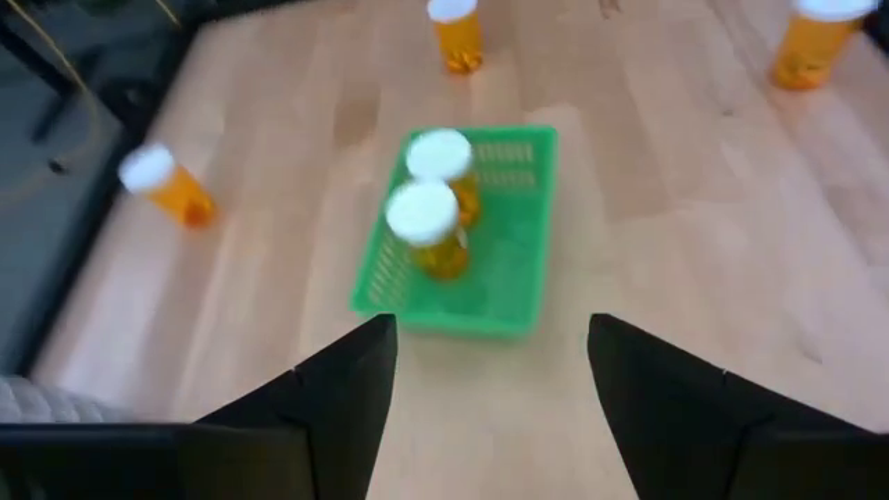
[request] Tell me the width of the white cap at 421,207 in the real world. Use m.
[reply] 0.047 meters or so.
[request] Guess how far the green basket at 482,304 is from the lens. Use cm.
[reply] The green basket at 482,304 sits about 31.4 centimeters away.
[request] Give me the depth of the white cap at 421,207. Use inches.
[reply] The depth is 11.3 inches.
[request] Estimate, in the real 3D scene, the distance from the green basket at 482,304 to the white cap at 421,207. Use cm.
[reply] About 8.2 centimeters.
